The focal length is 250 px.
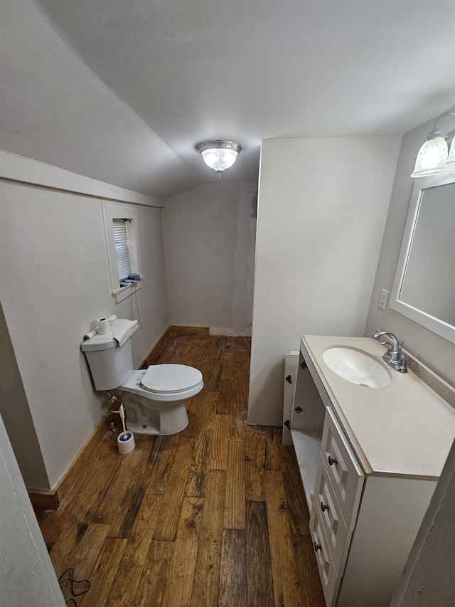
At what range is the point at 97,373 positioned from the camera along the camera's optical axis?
1.69 m

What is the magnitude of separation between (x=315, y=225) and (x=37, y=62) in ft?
4.60

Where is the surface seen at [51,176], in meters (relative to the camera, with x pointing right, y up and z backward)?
(-0.88, 0.63, -1.25)

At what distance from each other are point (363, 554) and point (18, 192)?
1946 mm

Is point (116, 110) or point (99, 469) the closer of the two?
point (116, 110)

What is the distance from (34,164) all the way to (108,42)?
0.73 m

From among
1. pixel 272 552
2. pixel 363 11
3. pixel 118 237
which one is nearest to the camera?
pixel 363 11

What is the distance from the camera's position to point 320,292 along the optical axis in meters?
1.69

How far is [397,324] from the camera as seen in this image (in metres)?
1.39

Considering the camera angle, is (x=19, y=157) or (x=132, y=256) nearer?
(x=19, y=157)

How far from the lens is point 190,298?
3.46m

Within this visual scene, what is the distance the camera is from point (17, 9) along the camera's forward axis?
55 cm

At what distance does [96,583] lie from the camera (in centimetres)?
112

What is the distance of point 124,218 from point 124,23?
1673mm

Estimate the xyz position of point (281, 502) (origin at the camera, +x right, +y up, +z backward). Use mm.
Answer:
(318, -1160, -1463)

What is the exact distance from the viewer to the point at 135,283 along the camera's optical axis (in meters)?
2.40

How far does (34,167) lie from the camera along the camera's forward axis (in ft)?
3.75

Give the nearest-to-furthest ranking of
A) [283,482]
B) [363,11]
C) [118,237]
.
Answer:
[363,11] < [283,482] < [118,237]

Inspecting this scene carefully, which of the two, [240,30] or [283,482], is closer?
[240,30]

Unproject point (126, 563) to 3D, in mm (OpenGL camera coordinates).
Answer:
(-476, -1232, -1185)

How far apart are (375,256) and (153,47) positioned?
1.50m

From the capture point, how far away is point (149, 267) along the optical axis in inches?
109

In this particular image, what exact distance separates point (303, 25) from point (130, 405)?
85.8 inches
